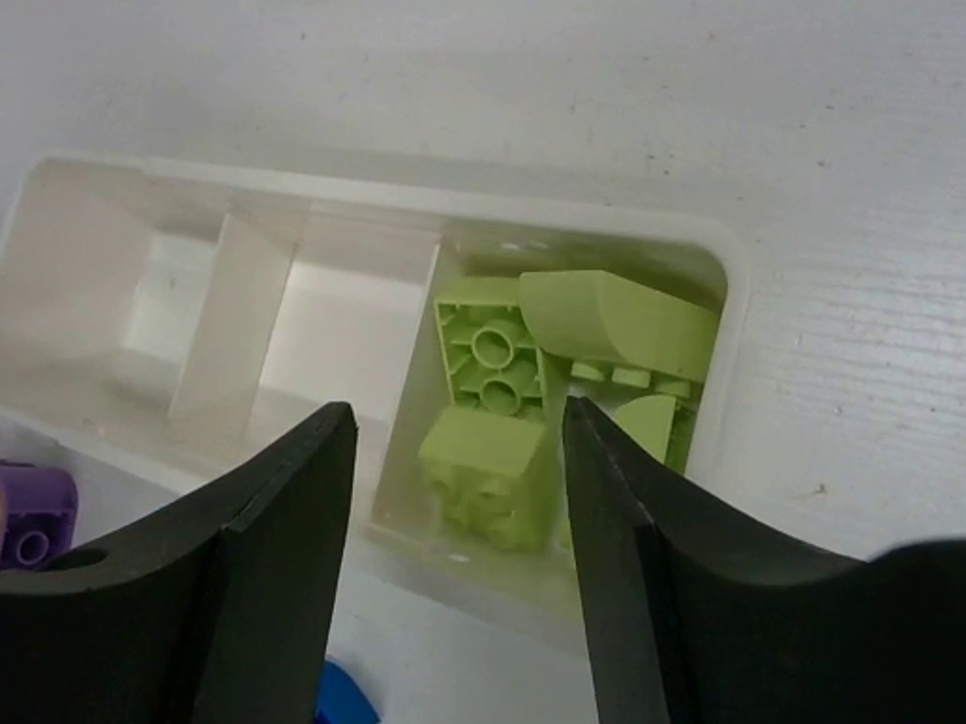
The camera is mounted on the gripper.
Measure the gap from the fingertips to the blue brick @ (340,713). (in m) 0.14 m
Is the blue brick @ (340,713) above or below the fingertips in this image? below
